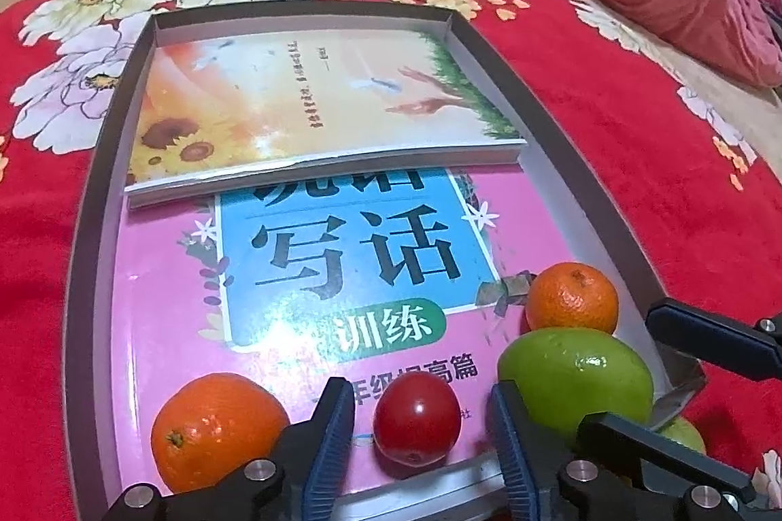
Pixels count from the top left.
<question>What's the depth to the shallow grey tray seen at (94, 239)? Roughly is fine.</question>
<answer>The depth is 121 mm.</answer>
<question>Planning a pinch grasp on the red tomato seen at (415, 424): how wide is it? Roughly is fine.</question>
<answer>It's about 27 mm across.</answer>
<question>Range to the green fruit seen at (577, 381)? Roughly is fine.</question>
<answer>It's about 117 mm away.</answer>
<question>Need the farther of the pink book seen at (176, 307) and the red tomato seen at (415, 424) from the camera.</question>
<answer>I think the pink book.</answer>
